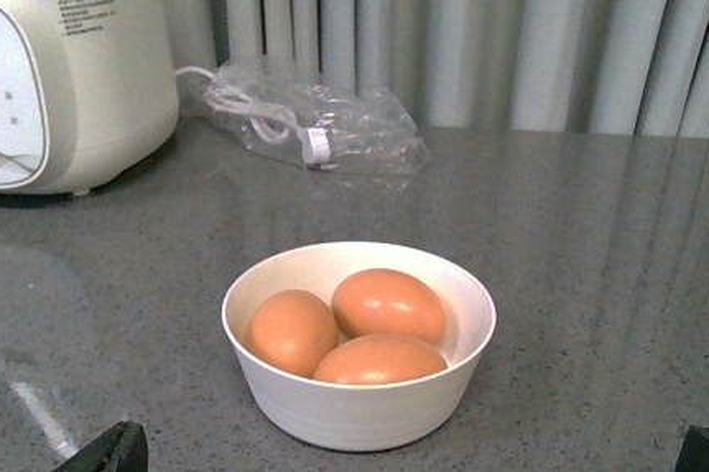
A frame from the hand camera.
Counting only the direction the gripper points, the white bowl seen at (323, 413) is ahead of the jaw tips by 120 millimetres.
In this image, the white bowl sits on the gripper's left.
The remaining forward travel before the fingers are even with the top egg seen at (377, 298) is 189 millimetres.
